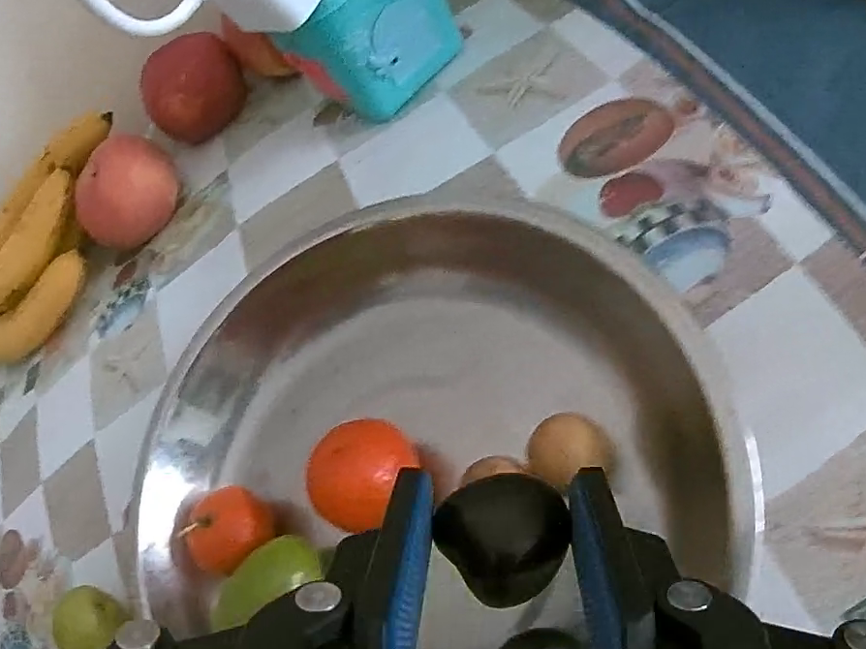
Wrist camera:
**Hey, how wide's the dark chestnut at column 503, row 540? No need to be exact.**
~3cm.

**i need the depth for the dark chestnut at column 503, row 540
No need to be exact.**
~11cm.

**What's the camera's distance to the plate at column 479, row 288? No need to be exact.**
~22cm.

